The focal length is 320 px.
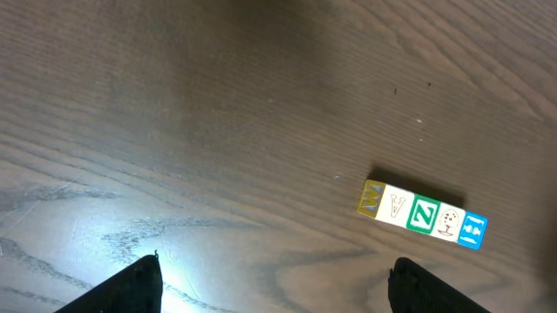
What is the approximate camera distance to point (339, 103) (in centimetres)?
26.9

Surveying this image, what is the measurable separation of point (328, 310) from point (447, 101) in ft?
0.74

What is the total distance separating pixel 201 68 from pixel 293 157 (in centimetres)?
9.9

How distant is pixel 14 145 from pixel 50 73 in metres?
0.05

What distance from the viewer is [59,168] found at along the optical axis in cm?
20.8

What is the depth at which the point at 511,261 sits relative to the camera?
1.146 feet

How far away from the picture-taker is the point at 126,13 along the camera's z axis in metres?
0.21

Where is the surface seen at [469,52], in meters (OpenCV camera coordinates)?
(0.186, -0.100, 0.307)

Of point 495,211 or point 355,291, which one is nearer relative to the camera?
point 355,291

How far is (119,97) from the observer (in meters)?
0.22

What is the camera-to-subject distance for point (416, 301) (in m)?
0.08

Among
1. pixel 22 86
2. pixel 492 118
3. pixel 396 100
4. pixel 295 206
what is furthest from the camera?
pixel 492 118

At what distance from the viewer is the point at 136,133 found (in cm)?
22.1

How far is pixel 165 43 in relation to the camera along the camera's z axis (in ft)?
0.73

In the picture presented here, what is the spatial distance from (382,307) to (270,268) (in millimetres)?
125

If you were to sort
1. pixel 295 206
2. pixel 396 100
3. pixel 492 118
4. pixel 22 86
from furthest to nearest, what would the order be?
pixel 492 118
pixel 396 100
pixel 295 206
pixel 22 86

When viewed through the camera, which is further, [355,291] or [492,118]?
[492,118]

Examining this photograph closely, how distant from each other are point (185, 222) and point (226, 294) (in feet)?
0.23

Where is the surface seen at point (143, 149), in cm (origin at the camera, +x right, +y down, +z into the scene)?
(-9.6, -0.5, 22.3)

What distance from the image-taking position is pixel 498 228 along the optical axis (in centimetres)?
33.9

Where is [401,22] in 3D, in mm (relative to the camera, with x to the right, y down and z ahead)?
(109, -118, 281)

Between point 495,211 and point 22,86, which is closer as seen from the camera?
point 22,86

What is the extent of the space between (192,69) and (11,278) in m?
0.19
